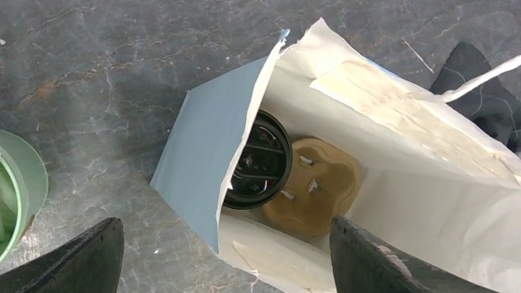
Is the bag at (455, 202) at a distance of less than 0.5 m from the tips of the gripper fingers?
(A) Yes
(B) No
A

